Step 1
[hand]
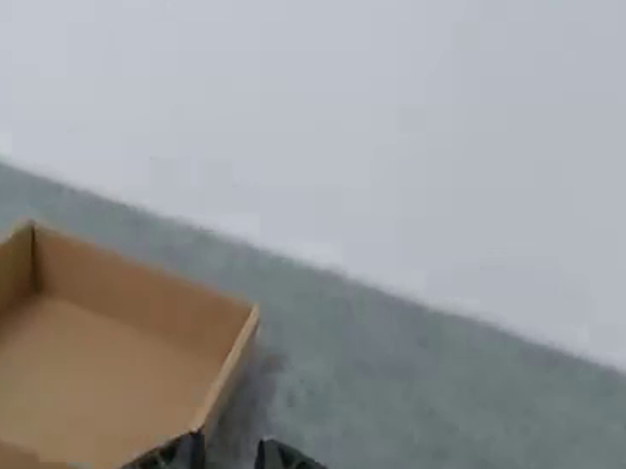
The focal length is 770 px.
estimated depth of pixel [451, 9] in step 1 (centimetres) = 49.5
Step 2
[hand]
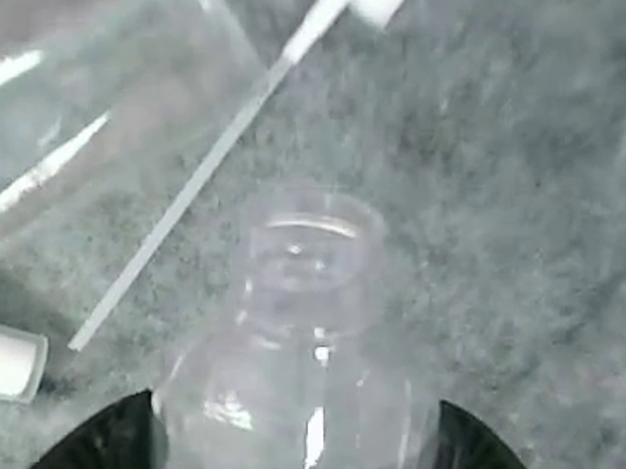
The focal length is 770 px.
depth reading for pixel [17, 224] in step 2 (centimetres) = 19.4
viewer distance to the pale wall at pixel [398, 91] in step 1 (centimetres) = 52.6
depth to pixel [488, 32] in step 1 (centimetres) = 49.6
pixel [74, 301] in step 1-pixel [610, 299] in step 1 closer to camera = pixel [74, 301] in step 1
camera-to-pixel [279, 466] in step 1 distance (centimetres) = 11.7
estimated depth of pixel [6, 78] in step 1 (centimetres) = 58.4
